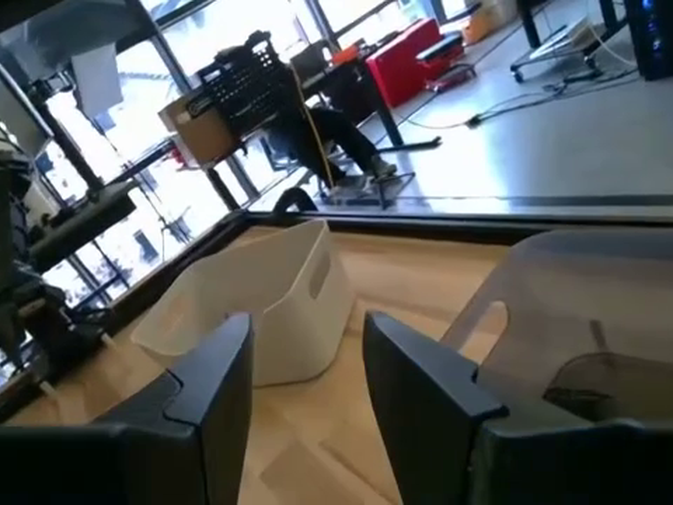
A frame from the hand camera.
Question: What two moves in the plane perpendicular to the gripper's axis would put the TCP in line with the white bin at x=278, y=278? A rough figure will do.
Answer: 0.01 m to the left / 0.14 m down

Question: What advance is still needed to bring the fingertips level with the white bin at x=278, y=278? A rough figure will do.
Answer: 0.35 m

